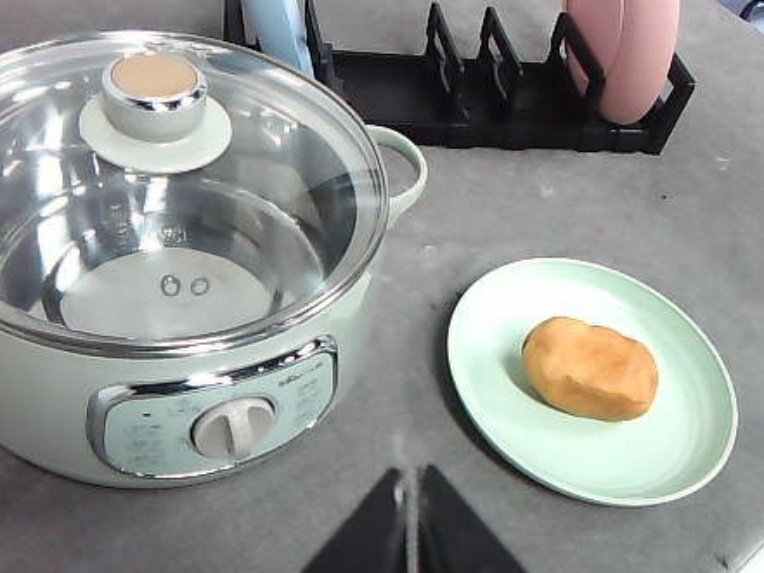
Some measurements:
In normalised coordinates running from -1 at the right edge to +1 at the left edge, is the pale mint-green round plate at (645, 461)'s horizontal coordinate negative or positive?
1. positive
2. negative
2
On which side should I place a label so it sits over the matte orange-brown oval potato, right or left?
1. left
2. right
2
